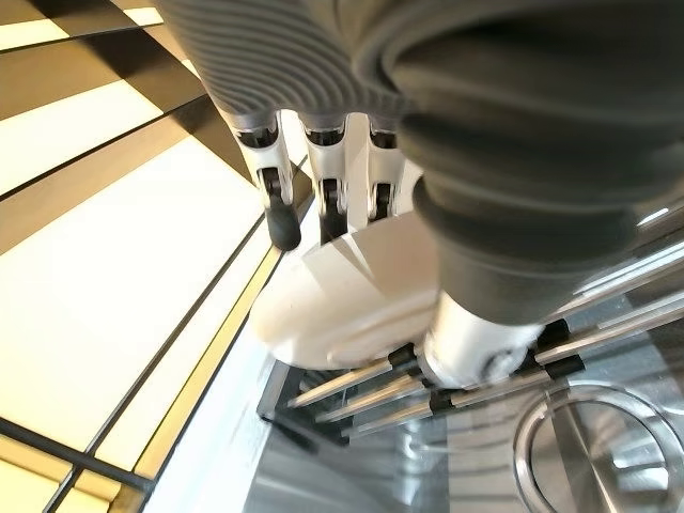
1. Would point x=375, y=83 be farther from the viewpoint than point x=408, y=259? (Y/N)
N
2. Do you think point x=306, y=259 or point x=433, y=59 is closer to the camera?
Point x=433, y=59
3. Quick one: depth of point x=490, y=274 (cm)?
7.3 cm
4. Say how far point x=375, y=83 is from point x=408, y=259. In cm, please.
9.8 cm
